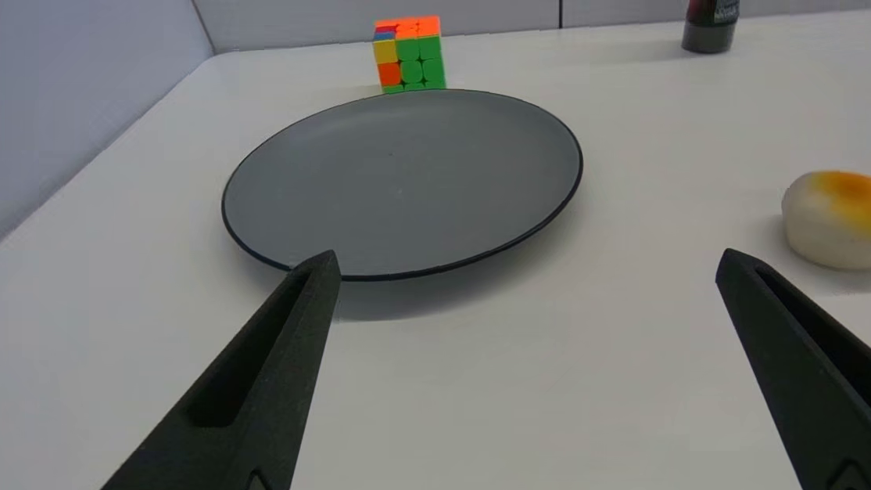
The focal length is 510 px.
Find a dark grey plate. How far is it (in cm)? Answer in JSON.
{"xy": [414, 178], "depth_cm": 33.9}
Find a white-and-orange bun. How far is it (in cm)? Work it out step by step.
Pixel: (855, 220)
Edges: (852, 268), (858, 174)
Apparent span = sqrt((858 - 852)^2 + (268 - 174)^2) = 94 px
Real span ≈ 4.8 cm
Distance = focal length * real span / apparent span = 510 * 4.8 / 94 = 26.0 cm
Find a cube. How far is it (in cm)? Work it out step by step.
Pixel: (407, 36)
Edges: (374, 57), (440, 51)
Apparent span = sqrt((440 - 374)^2 + (57 - 51)^2) = 66 px
Real span ≈ 5.4 cm
Distance = focal length * real span / apparent span = 510 * 5.4 / 66 = 41.7 cm
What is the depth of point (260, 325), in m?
0.091
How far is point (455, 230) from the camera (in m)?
0.292
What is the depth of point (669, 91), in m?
0.434
